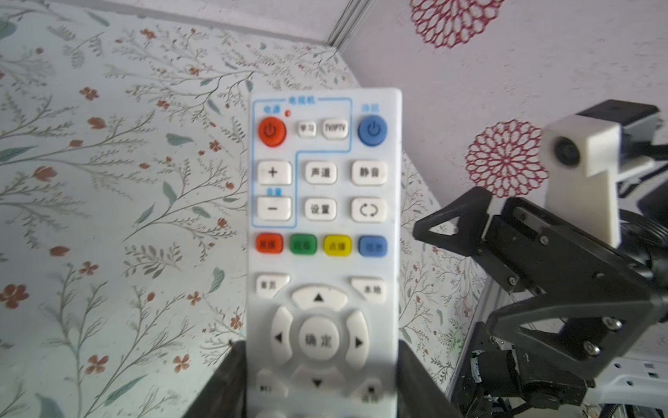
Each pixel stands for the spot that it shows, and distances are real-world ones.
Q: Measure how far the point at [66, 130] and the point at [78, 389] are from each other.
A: 232 millimeters
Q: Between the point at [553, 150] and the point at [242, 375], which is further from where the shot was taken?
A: The point at [553, 150]
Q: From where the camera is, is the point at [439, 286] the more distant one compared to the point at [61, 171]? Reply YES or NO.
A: YES
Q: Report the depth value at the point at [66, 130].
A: 258 millimeters
